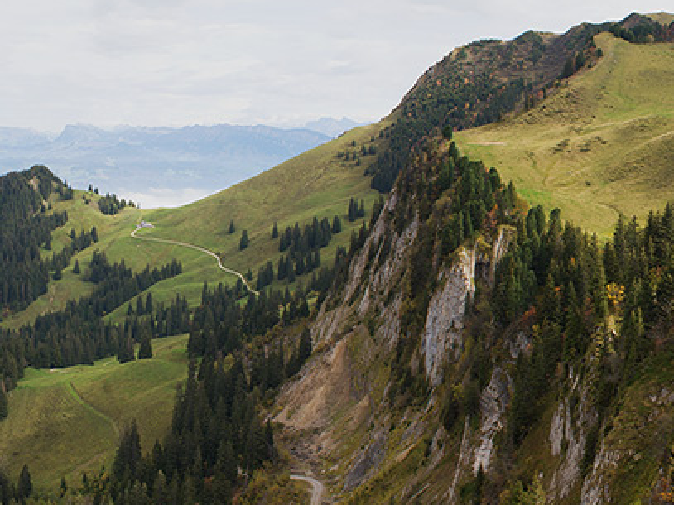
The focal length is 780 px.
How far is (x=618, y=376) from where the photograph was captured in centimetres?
7942

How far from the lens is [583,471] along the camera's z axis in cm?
7734

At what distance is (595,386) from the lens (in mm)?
82582

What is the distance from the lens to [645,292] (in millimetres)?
82845

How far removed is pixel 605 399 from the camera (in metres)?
79.7

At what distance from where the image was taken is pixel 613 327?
88430mm

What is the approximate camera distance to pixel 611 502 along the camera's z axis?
67.4 metres

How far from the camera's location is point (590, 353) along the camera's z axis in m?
86.6
